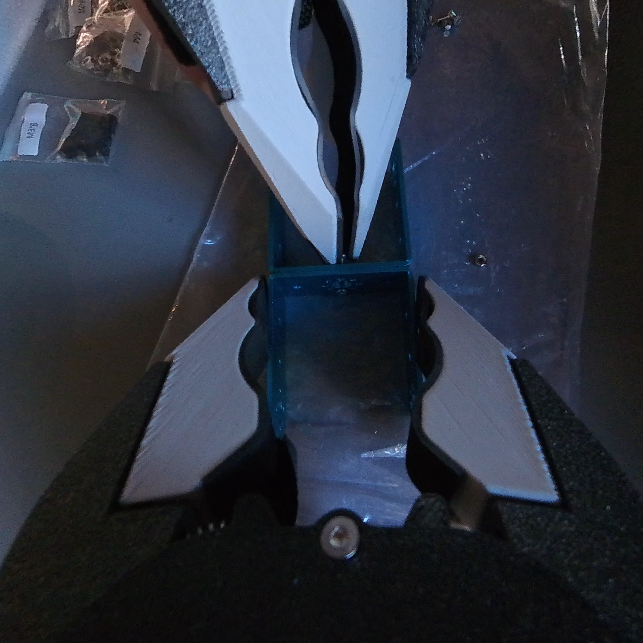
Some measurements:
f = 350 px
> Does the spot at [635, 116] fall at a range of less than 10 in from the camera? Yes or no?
yes
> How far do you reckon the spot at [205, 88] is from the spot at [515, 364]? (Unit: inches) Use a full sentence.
Going straight from the spot at [205, 88] to the spot at [515, 364] covers 4.5 in.
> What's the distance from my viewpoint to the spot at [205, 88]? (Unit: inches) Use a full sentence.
The spot at [205, 88] appears at a camera distance of 4.0 in.
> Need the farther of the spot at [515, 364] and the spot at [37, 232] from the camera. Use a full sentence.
In this photo, of the spot at [515, 364] and the spot at [37, 232], the more distant one is the spot at [37, 232].
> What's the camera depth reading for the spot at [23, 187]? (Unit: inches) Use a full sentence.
From where the picture was taken, the spot at [23, 187] is about 7.2 in away.
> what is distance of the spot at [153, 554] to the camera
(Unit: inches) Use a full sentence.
From where the picture was taken, the spot at [153, 554] is about 2.2 in away.
